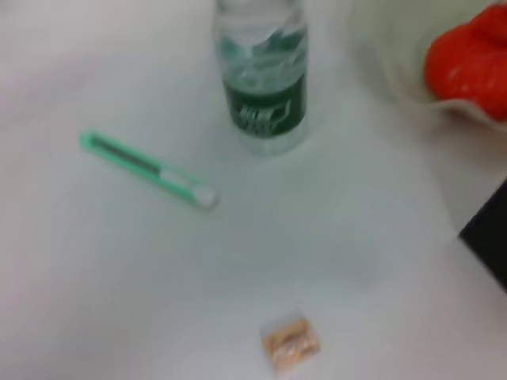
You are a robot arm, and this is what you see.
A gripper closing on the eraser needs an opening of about 3.2 cm.
